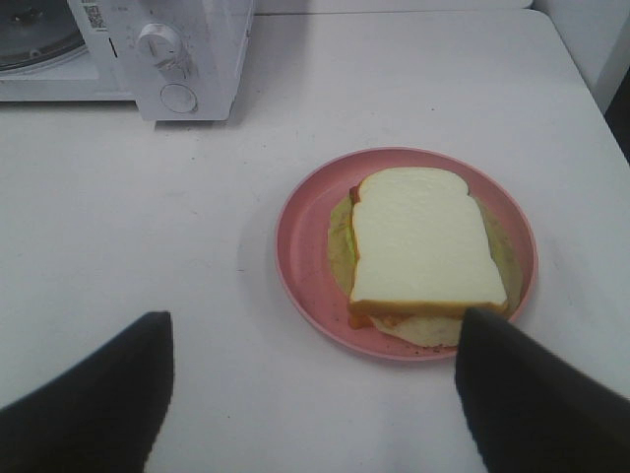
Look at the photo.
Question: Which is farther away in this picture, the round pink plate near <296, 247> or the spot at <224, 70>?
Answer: spot at <224, 70>

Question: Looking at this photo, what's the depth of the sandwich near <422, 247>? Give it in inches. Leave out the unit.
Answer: 14.4

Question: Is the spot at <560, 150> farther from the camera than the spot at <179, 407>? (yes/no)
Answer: Yes

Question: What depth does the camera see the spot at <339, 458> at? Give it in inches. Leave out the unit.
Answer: 12.8

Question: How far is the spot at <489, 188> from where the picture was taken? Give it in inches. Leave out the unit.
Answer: 17.3

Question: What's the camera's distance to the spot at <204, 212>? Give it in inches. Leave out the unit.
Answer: 18.3

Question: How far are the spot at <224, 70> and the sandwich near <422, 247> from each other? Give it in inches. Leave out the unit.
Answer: 11.0

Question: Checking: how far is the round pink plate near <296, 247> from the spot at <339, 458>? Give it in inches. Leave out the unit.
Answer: 6.6

